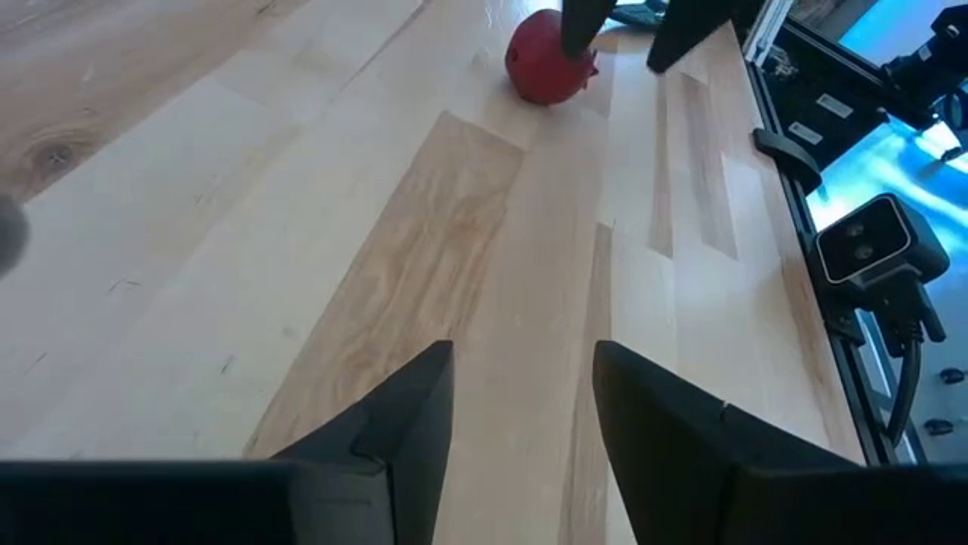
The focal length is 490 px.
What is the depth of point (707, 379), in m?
0.206
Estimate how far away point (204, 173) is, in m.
0.168
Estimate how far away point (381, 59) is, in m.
0.247
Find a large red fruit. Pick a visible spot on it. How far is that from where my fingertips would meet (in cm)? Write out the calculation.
Where the fingertips would meet: pixel (532, 363), depth ≈ 11.0 cm
Large red fruit: pixel (549, 76), depth ≈ 25.8 cm
Forward = object depth - fingertip depth = 25.8 - 11.0 = 14.8 cm
Right of the fingertips ≈ 2.3 cm
Down from the fingertips ≈ -12.5 cm
Total distance = √(forward² + right² + down²) = √(14.8² + 2.3² + (-12.5)²) = 19.5 cm
